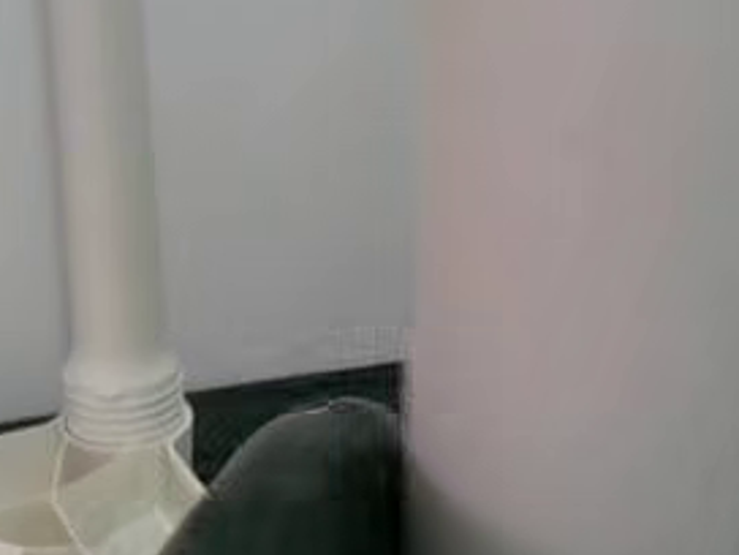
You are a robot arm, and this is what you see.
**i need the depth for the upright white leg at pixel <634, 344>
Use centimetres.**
7.0 centimetres, roughly.

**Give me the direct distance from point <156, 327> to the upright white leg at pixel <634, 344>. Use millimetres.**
approx 457 millimetres

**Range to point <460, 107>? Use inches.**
Point <460, 107> sits about 3.0 inches away.

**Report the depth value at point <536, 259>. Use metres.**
It's roughly 0.073 metres from the lens.

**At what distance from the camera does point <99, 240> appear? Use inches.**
Point <99, 240> sits about 19.3 inches away.

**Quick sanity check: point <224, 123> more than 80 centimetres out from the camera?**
No

